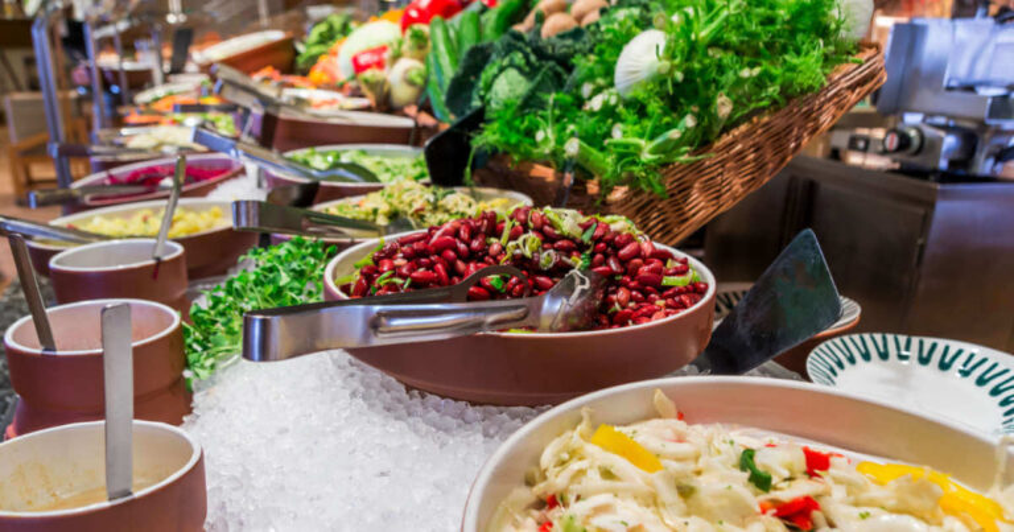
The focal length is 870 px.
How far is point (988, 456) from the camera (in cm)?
54.4
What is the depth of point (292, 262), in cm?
89.1
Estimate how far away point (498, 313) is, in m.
0.63
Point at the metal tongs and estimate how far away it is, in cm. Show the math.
Position in the image: (415, 317)
Edges: (243, 335), (600, 299)
Span in the image = √((600 − 243)² + (335 − 299)²) = 359 px
Physical span ≈ 24.1 cm
Distance from the camera = focal length × physical span / span in the image = 870 × 24.1 / 359 = 58.4 cm
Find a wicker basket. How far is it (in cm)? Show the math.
Position in the image: (716, 170)
Edges: (478, 182), (882, 79)
Span in the image = √((882 − 478)² + (182 − 79)²) = 417 px
Physical span ≈ 50.0 cm
Distance from the camera = focal length × physical span / span in the image = 870 × 50.0 / 417 = 104.3 cm
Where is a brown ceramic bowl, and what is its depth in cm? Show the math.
Position in the image: (538, 351)
Edges: (350, 351), (699, 351)
Span in the image = 699 − 350 = 349 px
Physical span ≈ 25.8 cm
Distance from the camera = focal length × physical span / span in the image = 870 × 25.8 / 349 = 64.3 cm
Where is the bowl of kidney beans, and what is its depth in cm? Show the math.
Position in the image: (545, 252)
Edges: (326, 297), (712, 313)
Span in the image = √((712 − 326)² + (313 − 297)²) = 386 px
Physical span ≈ 31.1 cm
Distance from the camera = focal length × physical span / span in the image = 870 × 31.1 / 386 = 70.1 cm
